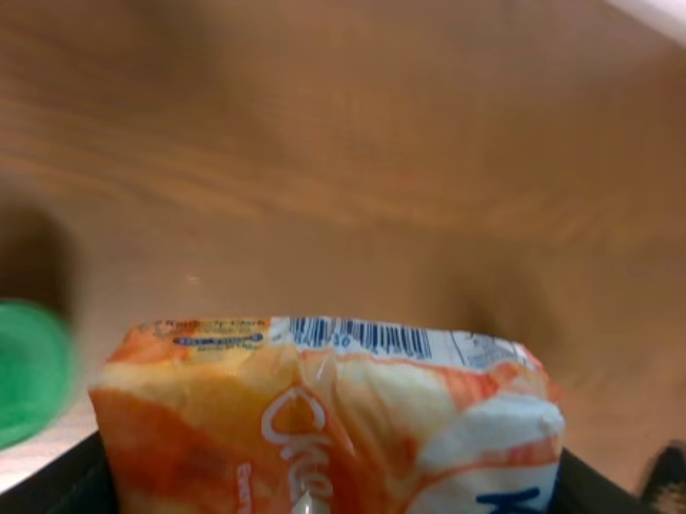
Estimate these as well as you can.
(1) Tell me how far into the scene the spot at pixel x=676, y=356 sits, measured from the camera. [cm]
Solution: ~72.9 centimeters
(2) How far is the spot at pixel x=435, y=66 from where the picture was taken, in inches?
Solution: ~18.7 inches
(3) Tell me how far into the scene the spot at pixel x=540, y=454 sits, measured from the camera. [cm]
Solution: ~6.2 centimeters
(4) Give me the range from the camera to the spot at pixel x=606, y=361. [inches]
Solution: ~24.6 inches
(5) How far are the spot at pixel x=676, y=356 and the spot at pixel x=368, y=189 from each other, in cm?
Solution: ~60.9 centimeters
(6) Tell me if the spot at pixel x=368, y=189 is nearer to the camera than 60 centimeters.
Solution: yes
